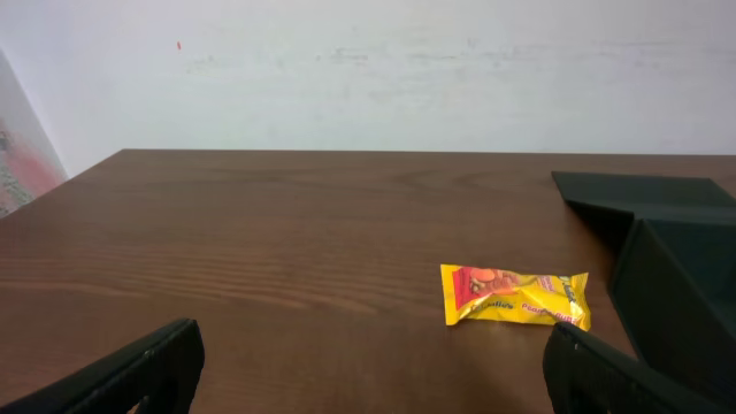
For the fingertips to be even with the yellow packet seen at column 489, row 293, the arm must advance 17.1 cm.
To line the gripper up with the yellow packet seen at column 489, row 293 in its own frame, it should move 9.7 cm right and 12.4 cm down.
